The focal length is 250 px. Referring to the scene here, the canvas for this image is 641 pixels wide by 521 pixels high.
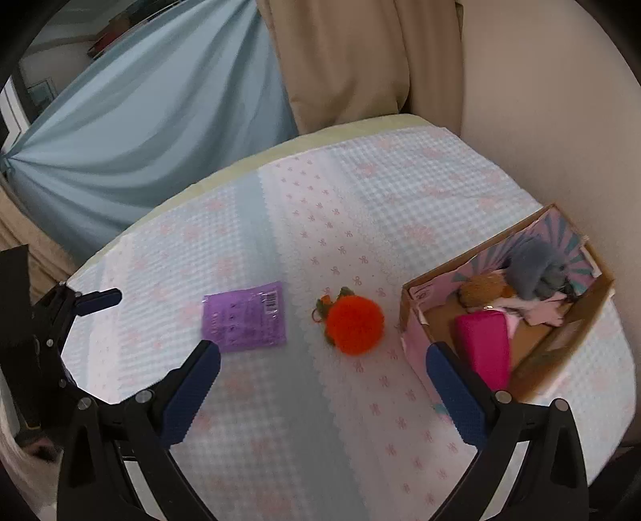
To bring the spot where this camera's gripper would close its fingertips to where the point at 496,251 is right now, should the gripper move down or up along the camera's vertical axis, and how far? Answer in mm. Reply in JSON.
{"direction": "up", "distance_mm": 64}

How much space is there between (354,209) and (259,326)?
0.265 meters

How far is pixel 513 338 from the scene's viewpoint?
25.2cm

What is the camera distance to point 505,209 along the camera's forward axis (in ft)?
1.215

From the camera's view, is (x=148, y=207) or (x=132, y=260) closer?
(x=132, y=260)

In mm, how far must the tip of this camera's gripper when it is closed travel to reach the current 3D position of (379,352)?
198

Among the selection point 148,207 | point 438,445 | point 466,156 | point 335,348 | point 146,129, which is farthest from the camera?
point 148,207

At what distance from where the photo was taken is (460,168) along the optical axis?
45.4 cm

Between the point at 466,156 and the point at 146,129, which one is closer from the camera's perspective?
the point at 466,156

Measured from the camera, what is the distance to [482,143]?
0.603 m

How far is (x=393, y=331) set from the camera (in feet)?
1.026

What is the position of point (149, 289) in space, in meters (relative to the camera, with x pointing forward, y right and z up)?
(0.448, -0.380, -0.034)

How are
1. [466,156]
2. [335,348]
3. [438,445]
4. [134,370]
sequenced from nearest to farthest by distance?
[438,445]
[335,348]
[134,370]
[466,156]

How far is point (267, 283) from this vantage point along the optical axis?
0.395m

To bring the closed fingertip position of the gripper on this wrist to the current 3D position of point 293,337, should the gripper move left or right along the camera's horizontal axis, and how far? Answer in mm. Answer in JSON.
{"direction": "left", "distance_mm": 41}

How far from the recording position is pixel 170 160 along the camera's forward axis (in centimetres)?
71.5

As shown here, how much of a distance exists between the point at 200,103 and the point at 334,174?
57.1 cm

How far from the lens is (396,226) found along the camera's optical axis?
40.2 cm

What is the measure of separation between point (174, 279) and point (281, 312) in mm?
261

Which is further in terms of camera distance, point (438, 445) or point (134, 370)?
point (134, 370)

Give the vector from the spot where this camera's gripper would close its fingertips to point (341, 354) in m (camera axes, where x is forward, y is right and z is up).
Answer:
(0.182, 0.025, -0.069)

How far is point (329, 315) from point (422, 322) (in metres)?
0.115

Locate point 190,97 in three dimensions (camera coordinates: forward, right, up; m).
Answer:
(0.573, -0.433, 0.587)

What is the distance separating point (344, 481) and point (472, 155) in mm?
685

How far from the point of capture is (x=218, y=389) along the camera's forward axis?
1.024 ft

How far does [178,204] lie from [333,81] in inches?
22.13

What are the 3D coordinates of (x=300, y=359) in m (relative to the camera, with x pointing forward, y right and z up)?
(0.317, -0.028, -0.116)
